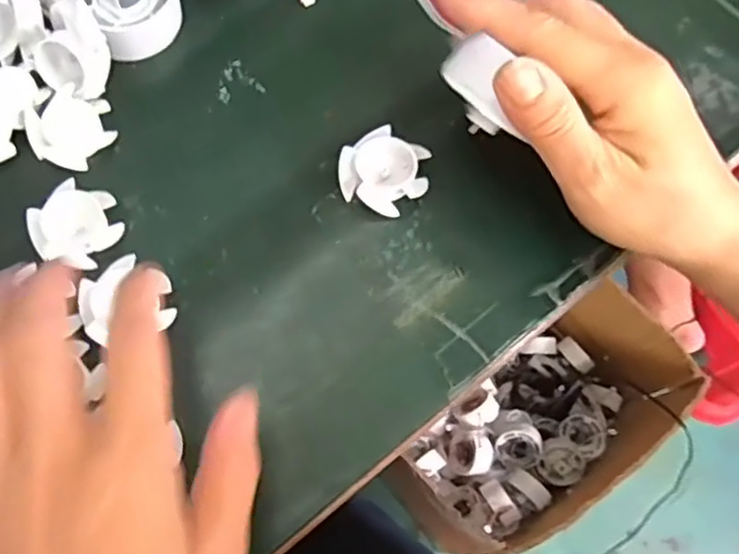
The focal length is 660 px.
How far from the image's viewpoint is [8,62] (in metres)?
0.312

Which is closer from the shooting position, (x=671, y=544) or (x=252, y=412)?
(x=252, y=412)

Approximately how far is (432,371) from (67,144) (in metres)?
0.203

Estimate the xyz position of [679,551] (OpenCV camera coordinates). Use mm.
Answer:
(428, 390, 1003)

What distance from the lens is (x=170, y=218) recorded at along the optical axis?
304mm

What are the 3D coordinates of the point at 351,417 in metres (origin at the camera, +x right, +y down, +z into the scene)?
(-0.009, 0.061, 0.283)

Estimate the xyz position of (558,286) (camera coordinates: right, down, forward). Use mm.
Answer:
(82, 5, 314)

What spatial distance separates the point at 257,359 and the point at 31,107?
0.168m

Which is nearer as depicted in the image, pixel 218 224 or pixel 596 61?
pixel 596 61

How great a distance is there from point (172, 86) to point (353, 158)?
0.106 m

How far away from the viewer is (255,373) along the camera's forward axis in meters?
0.282

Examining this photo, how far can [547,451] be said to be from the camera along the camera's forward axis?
850mm

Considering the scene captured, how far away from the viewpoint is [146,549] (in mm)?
175

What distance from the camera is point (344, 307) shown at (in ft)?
0.974

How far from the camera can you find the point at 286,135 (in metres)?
0.329

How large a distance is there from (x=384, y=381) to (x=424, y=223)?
7.9 centimetres

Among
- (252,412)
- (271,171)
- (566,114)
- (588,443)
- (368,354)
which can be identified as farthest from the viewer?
(588,443)

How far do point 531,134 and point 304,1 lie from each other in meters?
0.162

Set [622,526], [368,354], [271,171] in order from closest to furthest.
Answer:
[368,354] → [271,171] → [622,526]

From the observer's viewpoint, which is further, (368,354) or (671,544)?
(671,544)

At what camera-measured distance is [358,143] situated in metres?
0.314

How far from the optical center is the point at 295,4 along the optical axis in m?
0.357
